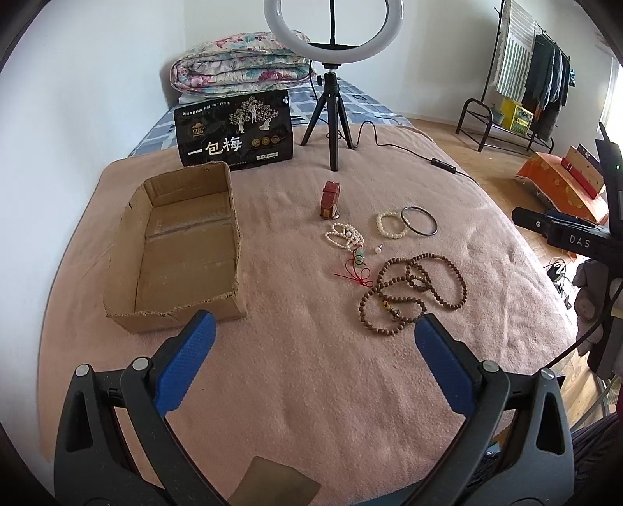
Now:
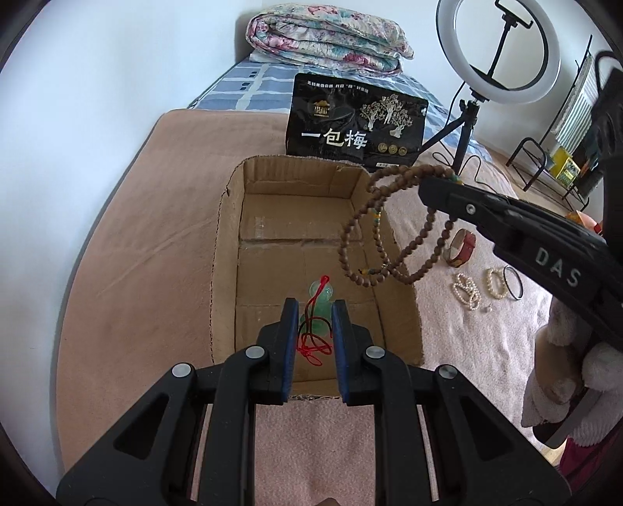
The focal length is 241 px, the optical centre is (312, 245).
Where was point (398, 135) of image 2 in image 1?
[267, 128]
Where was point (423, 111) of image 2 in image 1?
[285, 100]
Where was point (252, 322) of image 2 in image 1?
[145, 288]
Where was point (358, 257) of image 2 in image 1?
[225, 229]
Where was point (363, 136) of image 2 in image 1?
[237, 139]
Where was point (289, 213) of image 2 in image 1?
[179, 212]
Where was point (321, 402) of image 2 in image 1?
hidden
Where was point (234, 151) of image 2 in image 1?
hidden
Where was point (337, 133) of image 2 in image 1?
[215, 144]
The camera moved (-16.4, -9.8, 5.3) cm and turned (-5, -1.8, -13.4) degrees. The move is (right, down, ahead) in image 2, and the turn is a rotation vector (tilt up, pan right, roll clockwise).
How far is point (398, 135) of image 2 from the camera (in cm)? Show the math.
Match in image 1: (267, 128)
Lens distortion: too large to triangulate
Depth ≈ 36.7 cm
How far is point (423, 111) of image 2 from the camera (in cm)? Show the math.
Match in image 1: (285, 100)
Lens distortion: too large to triangulate
Depth ≈ 34.3 cm
